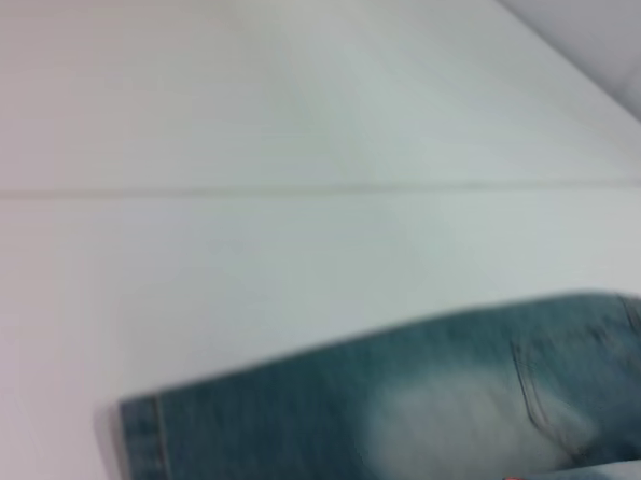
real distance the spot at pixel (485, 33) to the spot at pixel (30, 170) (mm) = 762
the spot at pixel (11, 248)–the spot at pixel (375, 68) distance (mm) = 469
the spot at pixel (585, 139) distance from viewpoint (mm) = 811
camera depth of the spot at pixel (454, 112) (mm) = 707
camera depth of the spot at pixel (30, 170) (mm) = 389
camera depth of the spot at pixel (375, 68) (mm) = 711
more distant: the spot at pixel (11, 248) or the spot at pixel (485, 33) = spot at pixel (485, 33)
